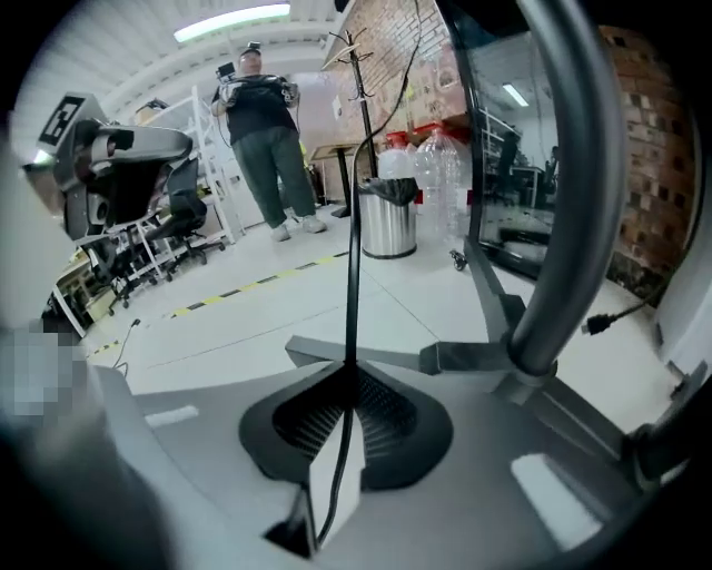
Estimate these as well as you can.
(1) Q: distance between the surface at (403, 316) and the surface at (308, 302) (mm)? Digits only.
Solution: 251
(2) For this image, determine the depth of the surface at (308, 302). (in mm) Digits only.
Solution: 452
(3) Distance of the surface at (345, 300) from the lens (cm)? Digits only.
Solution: 44
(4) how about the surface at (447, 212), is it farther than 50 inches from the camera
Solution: No
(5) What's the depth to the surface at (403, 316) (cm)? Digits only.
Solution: 35
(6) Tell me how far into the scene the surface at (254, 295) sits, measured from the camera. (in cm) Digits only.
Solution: 53
